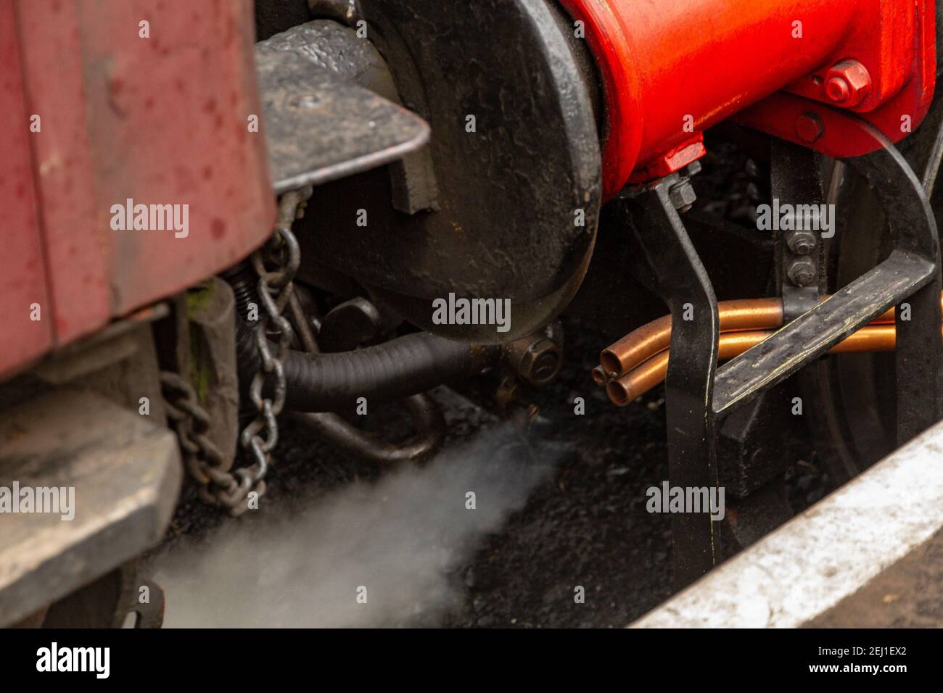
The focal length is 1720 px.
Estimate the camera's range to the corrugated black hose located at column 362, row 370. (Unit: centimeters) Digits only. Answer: 189.8
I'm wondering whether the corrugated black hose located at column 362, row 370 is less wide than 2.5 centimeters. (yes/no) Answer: no
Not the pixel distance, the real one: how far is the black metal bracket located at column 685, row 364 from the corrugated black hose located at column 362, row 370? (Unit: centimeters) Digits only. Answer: 36.2
